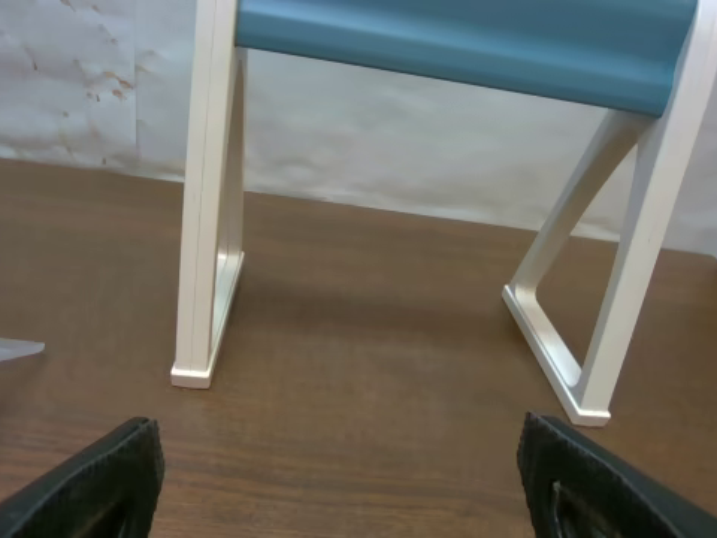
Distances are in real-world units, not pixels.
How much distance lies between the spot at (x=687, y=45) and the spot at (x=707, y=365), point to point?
308 millimeters or so.
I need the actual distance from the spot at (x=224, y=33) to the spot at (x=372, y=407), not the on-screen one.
approx 253 millimeters
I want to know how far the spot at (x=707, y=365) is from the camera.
461 millimeters from the camera.
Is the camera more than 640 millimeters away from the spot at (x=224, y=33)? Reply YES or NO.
NO
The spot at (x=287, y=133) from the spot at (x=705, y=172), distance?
I get 555 millimeters.
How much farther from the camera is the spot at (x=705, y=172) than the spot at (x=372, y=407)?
Around 321 millimeters deeper.
